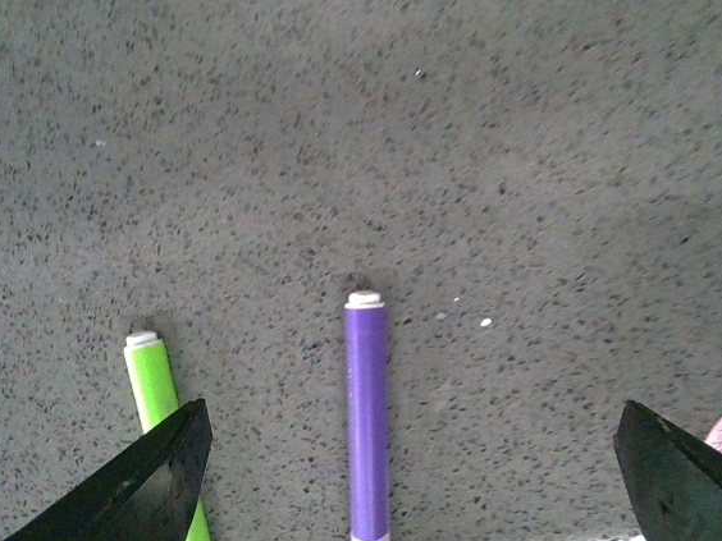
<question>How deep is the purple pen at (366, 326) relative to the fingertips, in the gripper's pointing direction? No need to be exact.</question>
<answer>0.09 m</answer>
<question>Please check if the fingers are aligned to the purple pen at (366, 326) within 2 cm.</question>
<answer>No</answer>
